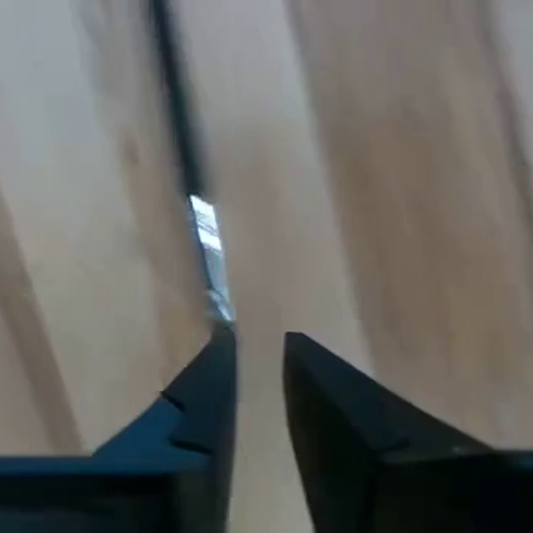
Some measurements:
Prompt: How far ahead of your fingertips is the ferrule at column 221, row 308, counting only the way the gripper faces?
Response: 1.8 cm

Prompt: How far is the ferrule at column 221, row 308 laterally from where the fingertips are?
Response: 1.0 cm left

